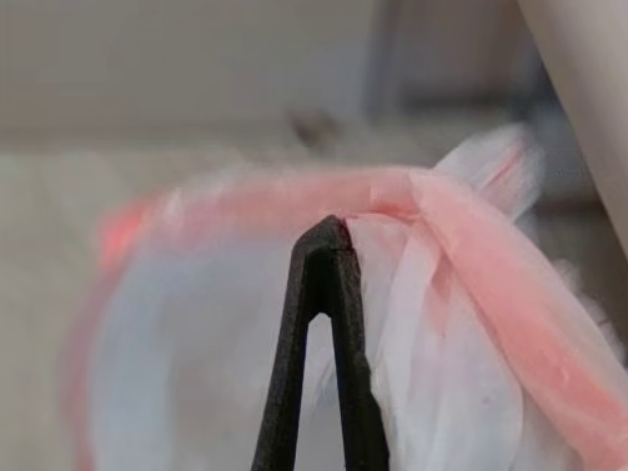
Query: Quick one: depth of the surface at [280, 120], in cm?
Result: about 96.5cm
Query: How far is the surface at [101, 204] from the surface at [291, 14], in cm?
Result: about 31.0cm
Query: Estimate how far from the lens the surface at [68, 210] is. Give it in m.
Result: about 0.916m
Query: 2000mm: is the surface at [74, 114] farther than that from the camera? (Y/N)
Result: N
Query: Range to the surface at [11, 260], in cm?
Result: about 87.2cm
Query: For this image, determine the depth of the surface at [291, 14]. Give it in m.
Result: about 0.840m
